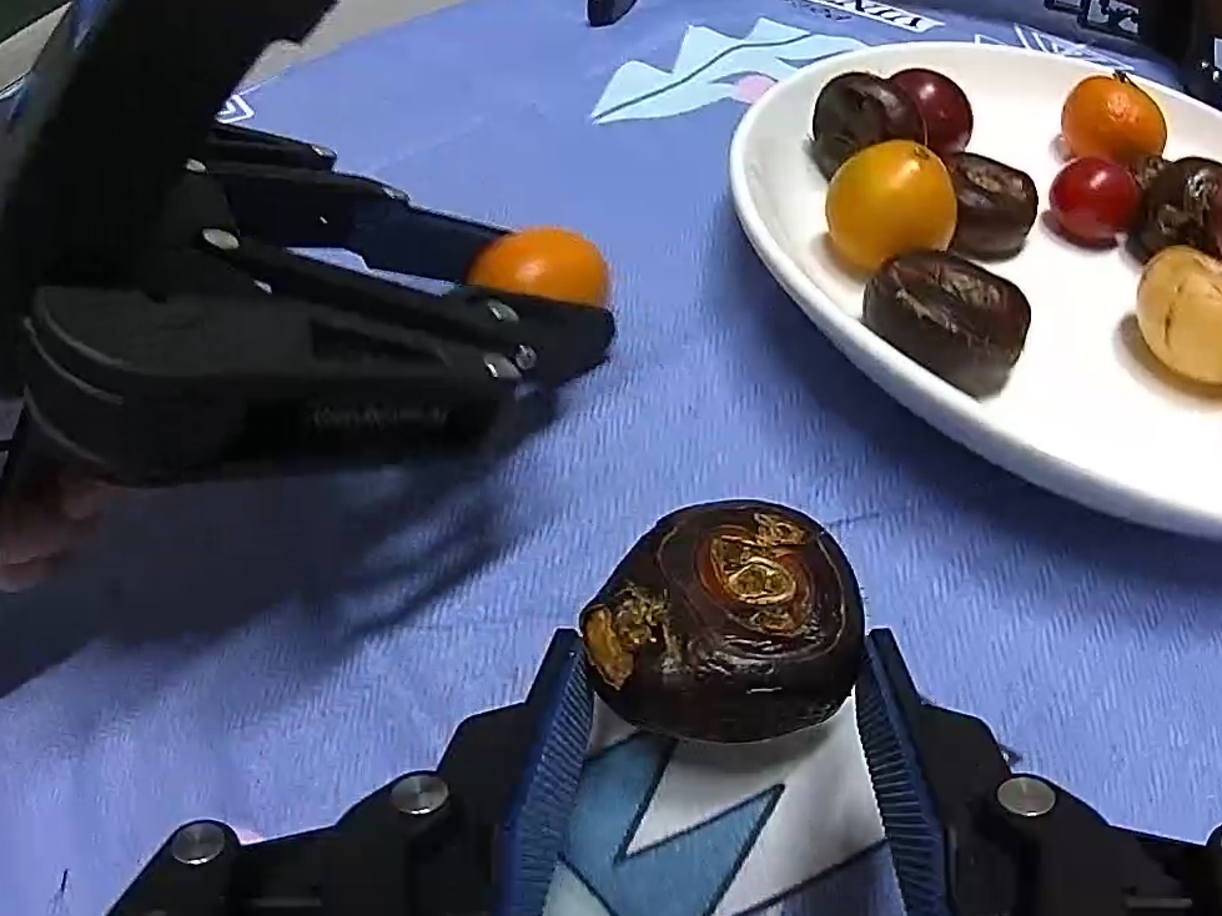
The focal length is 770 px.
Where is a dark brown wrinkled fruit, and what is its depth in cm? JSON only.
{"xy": [724, 628], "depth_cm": 11.1}
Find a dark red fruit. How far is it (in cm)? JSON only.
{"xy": [1092, 200], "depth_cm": 22.2}
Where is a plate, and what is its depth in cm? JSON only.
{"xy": [1085, 419], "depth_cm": 18.3}
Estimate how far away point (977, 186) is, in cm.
21.7
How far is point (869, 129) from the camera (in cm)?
21.9
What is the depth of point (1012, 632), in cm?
15.3
